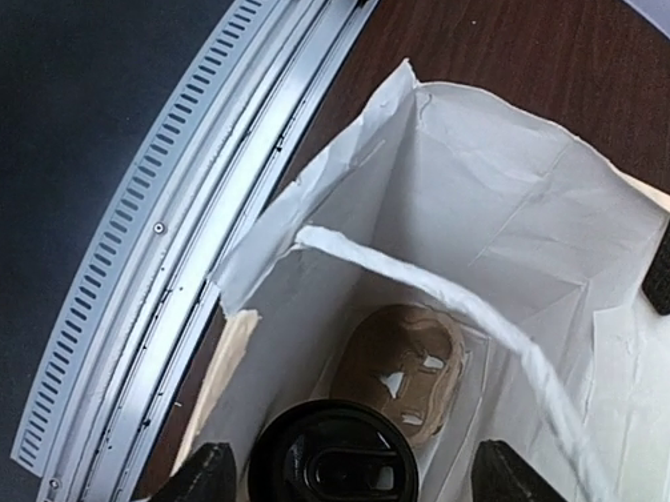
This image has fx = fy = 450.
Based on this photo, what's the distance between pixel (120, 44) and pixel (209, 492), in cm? 43 centimetres
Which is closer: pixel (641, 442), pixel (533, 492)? pixel (533, 492)
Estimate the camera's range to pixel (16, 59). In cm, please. 36 centimetres
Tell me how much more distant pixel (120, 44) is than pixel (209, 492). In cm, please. 30 centimetres
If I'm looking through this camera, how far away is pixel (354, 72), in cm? 41 centimetres
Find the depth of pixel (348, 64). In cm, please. 41 centimetres
